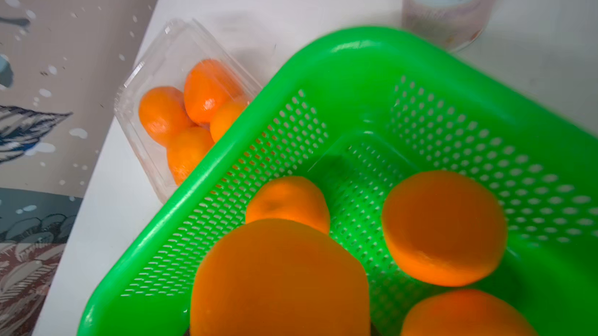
Operator: alignment move for the green tray near [374, 109]? I need it in inches. Spell it out.
Robot: three inches right; two inches up
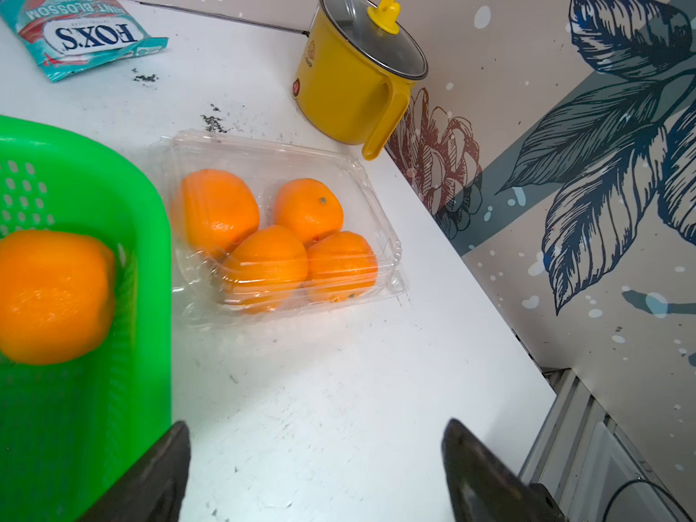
Operator: alignment move for the green tray near [13, 441]? I need it in inches. Spell it out.
Robot: seven inches left; three inches down
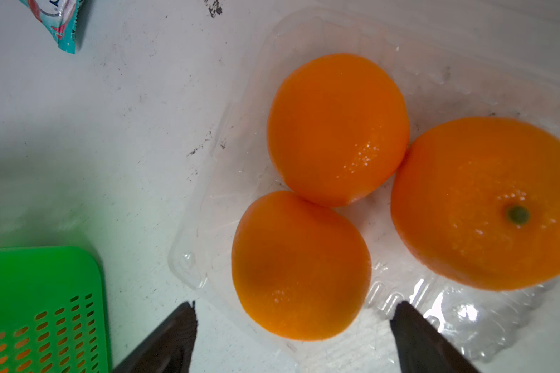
Operator: alignment move for the container near [472, 57]? I need it in inches. Spell it out.
Robot: four inches right; three inches up
